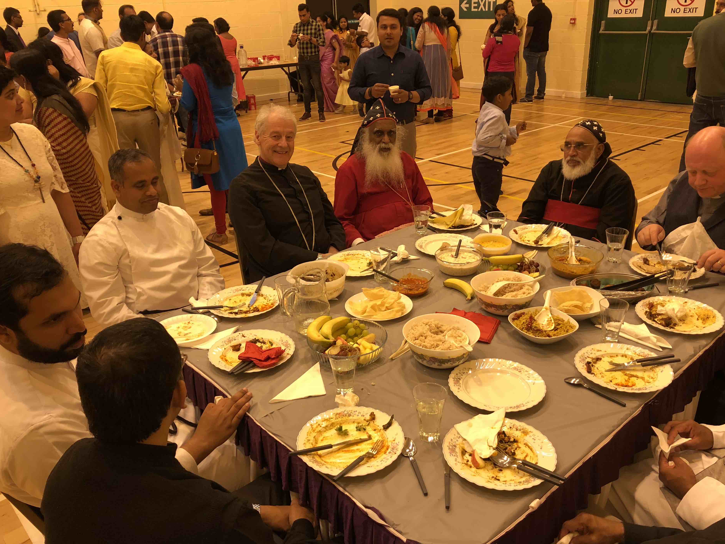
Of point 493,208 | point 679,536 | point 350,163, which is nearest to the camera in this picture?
point 679,536

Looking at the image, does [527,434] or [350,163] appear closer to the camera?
[527,434]

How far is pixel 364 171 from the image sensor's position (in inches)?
148

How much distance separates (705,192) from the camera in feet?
9.07

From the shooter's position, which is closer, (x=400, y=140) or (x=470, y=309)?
(x=470, y=309)

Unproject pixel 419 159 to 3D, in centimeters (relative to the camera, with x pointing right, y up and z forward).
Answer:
(87, 170, 814)

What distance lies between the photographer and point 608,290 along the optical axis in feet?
7.76

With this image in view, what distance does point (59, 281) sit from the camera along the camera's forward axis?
160cm

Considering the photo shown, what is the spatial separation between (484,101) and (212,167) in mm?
2738

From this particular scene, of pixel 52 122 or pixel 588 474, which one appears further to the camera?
pixel 52 122

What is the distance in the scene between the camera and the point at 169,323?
2302 millimetres

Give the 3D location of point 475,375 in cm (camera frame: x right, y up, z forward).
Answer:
(39, -36, 185)

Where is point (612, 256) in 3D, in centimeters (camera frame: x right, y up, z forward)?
(124, 8, 266)

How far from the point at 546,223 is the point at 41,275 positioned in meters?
3.10

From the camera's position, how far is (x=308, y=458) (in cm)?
153

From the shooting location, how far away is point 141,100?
5.18 metres

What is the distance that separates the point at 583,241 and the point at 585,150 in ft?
2.65

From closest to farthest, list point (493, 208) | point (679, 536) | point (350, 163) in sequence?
point (679, 536) → point (350, 163) → point (493, 208)

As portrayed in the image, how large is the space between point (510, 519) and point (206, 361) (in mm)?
1245

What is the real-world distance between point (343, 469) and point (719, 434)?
4.52ft

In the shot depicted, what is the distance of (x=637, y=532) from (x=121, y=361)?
155 centimetres

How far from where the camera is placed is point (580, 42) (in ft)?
38.4

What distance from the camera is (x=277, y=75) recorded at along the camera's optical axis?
1362 cm
